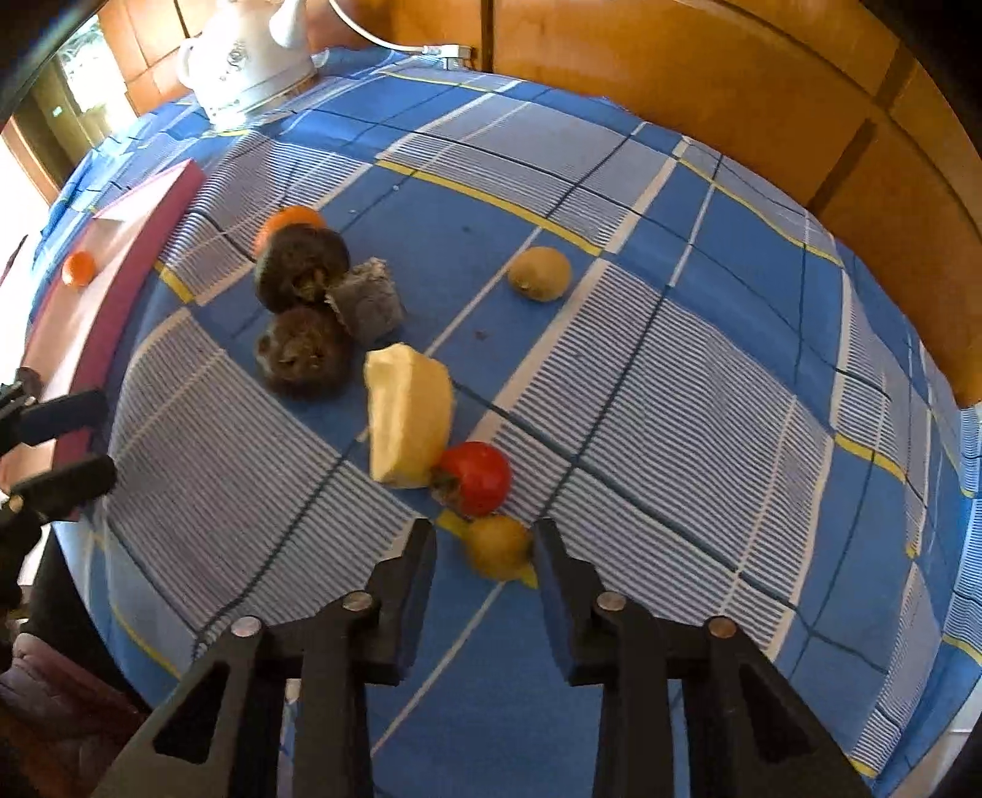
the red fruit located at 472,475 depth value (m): 0.12
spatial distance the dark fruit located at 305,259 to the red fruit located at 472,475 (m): 0.11
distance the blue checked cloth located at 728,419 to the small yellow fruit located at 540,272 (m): 0.11
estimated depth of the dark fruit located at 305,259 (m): 0.14
